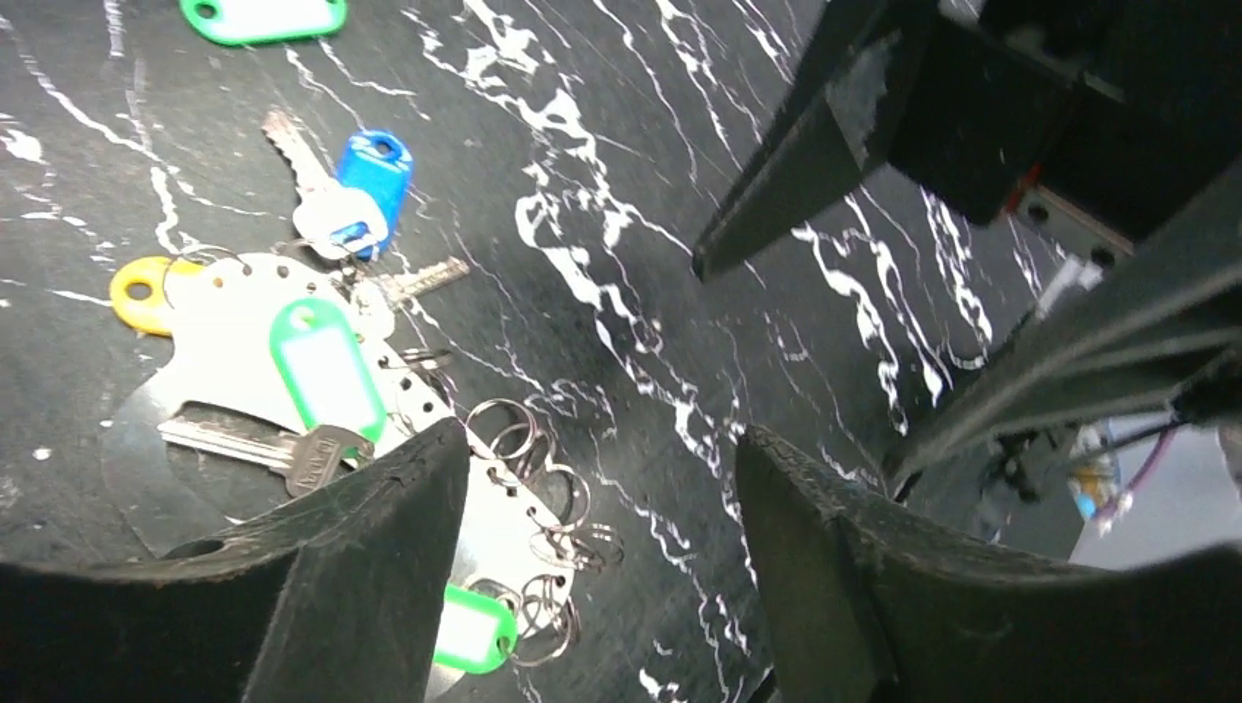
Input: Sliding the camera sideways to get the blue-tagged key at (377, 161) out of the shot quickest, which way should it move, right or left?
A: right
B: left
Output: A
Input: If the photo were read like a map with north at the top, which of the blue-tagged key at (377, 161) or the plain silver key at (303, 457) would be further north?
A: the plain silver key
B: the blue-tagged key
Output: B
